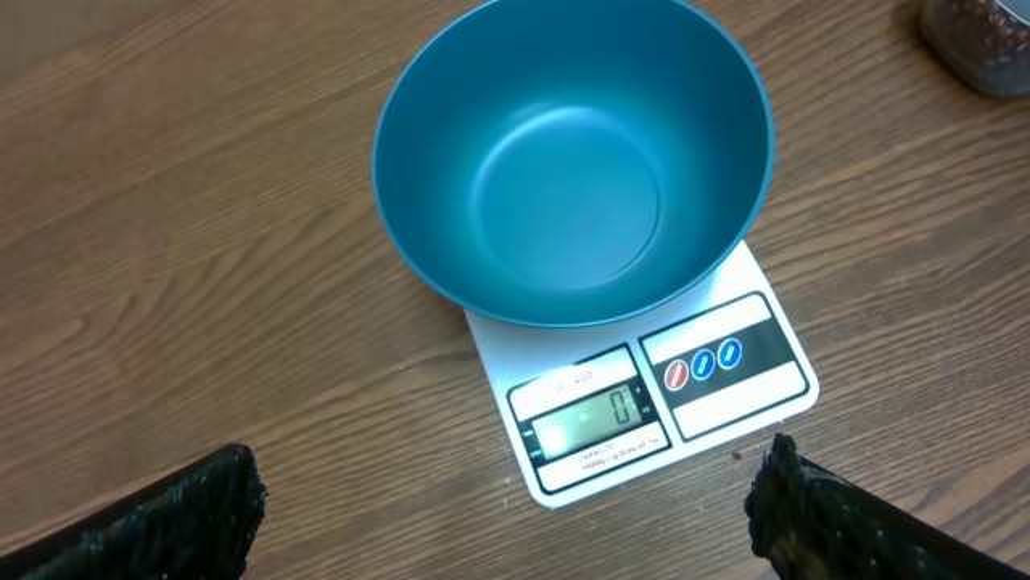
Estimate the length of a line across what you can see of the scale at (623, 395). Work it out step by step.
Real span ≈ 15.2 cm
Edges: (501, 414), (780, 310)
Span in pixels = √((780 - 501)² + (414 - 310)²) = 298 px
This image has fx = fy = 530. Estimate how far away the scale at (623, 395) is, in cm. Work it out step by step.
Depth = focal length × real span / span in pixels = 530 × 15.2 / 298 = 27.0 cm
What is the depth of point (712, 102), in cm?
24.2
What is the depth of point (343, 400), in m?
0.304
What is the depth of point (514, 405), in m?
0.270
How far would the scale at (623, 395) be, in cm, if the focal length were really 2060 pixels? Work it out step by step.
Depth = focal length × real span / span in pixels = 2060 × 15.2 / 298 = 105.1 cm
